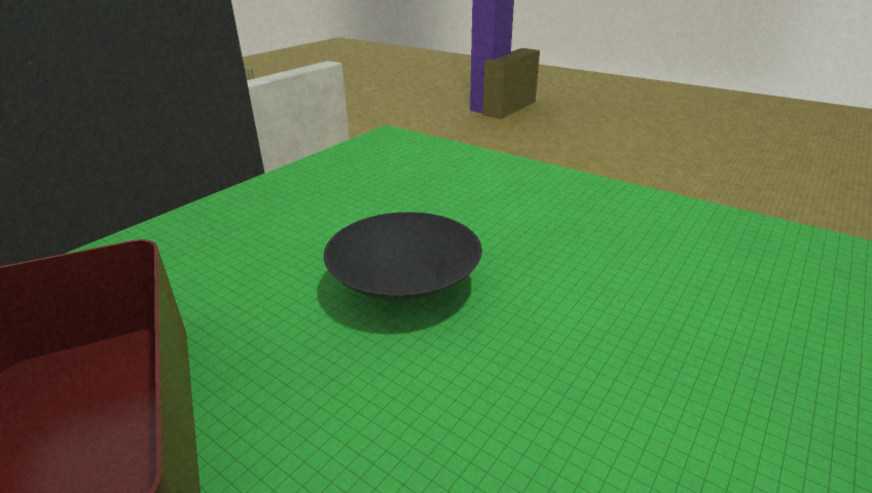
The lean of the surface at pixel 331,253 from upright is 39°.
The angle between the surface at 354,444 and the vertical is 90°.
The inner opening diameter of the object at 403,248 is 10.3 cm.
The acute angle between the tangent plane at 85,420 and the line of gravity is 90°.
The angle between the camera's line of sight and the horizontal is 31°.
